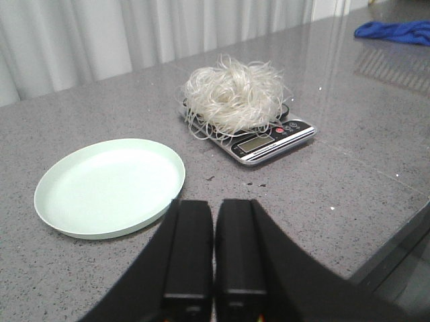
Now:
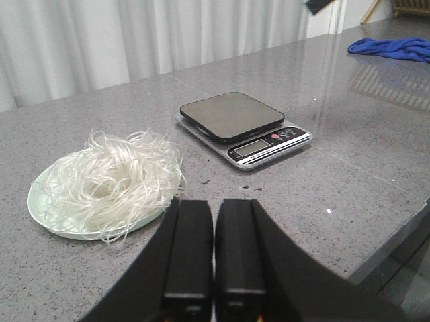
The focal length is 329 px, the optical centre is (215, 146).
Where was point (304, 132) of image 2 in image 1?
[309, 126]
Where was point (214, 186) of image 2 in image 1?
[218, 182]
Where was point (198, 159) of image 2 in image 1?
[202, 155]
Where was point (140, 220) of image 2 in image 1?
[145, 219]
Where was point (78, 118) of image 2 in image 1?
[82, 111]
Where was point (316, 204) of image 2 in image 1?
[320, 201]
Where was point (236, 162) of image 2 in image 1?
[240, 158]
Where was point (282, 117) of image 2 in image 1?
[286, 110]
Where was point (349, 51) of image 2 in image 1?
[356, 36]
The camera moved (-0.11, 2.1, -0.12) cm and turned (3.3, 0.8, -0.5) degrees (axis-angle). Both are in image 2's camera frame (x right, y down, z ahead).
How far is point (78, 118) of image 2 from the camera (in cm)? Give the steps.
Same point in image 1: (82, 111)
Lens distortion: small
With the camera's turn undone = (82, 111) rotated by (-3.3, -0.8, 0.5) degrees = (77, 129)
Parallax in y = 129 - 118 = 11 px
Pixels from centre = 129 - 146 = -17 px
Depth = (focal length * move down - pixels from centre * move ahead) / parallax = (329 * 2.1 - (-17) * (-0.12)) / 11 = (690.9 - 2.04) / 11 = 688.86 / 11 = 62.6 cm
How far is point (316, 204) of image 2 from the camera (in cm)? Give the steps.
Same point in image 1: (320, 201)
Lens distortion: small
With the camera's turn undone = (320, 201) rotated by (-3.3, -0.8, 0.5) degrees = (316, 221)
Parallax in y = 221 - 204 = 17 px
Pixels from centre = 221 - 146 = 75 px
Depth = (focal length * move down - pixels from centre * move ahead) / parallax = (329 * 2.1 - 75 * (-0.12)) / 17 = (690.9 - (-9)) / 17 = 699.9 / 17 = 41.2 cm
